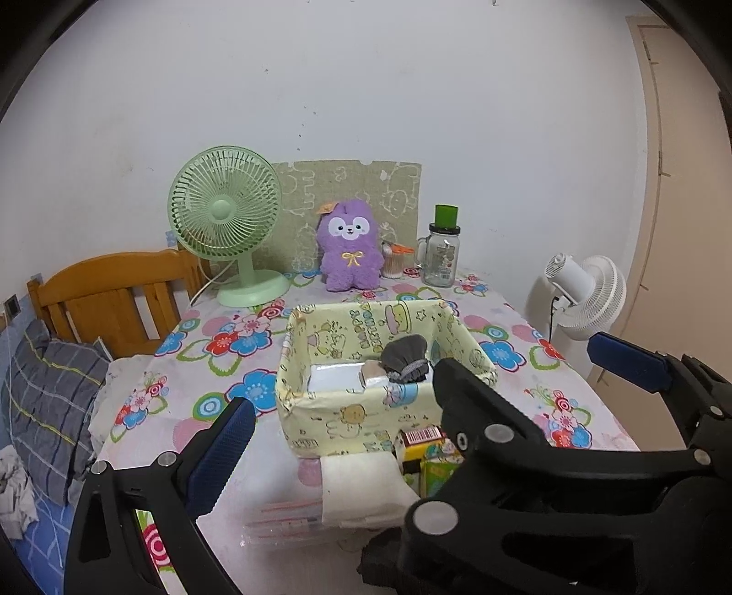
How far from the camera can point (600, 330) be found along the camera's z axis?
0.608 meters

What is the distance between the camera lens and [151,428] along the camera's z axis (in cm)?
26.1

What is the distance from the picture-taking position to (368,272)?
0.601m

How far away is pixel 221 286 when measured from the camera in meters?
0.582

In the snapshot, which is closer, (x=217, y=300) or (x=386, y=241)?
(x=217, y=300)

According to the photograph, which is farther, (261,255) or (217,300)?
(261,255)

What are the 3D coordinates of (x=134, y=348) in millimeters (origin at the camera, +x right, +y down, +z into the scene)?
(-784, 95, 697)

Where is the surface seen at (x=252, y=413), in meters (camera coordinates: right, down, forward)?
(-0.049, 0.039, 0.106)

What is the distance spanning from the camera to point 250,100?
1.548ft

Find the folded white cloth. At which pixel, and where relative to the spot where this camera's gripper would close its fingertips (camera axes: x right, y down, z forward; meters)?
[362,490], offset (-0.005, 0.099, 0.063)

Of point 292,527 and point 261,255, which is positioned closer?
point 292,527

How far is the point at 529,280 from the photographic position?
2.759ft

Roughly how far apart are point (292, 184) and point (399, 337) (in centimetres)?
47.9

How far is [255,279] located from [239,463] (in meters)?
0.440

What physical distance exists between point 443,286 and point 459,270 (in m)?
0.141

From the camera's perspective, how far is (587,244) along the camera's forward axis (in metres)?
0.805

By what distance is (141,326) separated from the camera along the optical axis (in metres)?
0.687

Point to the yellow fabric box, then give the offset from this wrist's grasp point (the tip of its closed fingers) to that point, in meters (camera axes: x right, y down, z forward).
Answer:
[389, 403], offset (0.017, 0.032, 0.089)

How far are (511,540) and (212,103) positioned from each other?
81.4 cm
